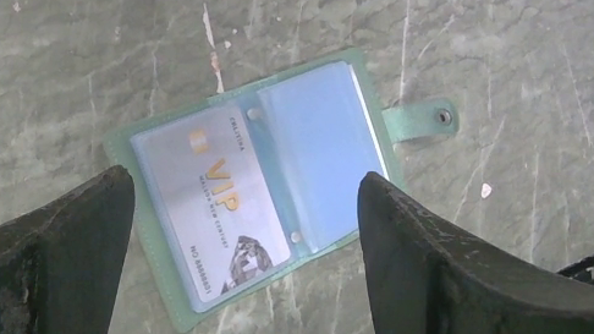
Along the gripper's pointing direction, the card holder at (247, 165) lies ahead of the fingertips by 74 mm.
